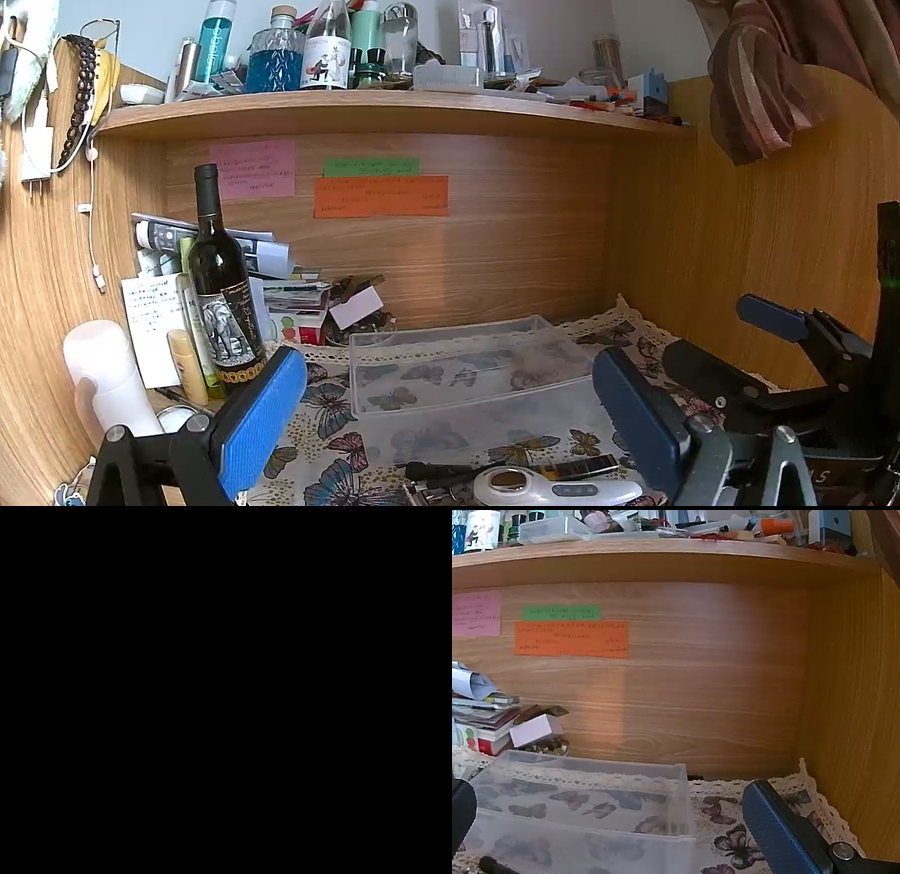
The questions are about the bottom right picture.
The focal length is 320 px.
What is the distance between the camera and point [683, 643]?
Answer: 52.0cm
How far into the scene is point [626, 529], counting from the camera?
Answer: 29.0cm
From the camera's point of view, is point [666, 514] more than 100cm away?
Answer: No
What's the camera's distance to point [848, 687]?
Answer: 38.2cm
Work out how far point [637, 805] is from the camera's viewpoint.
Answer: 42.9cm
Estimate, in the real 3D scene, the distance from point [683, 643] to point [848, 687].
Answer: 27.0cm
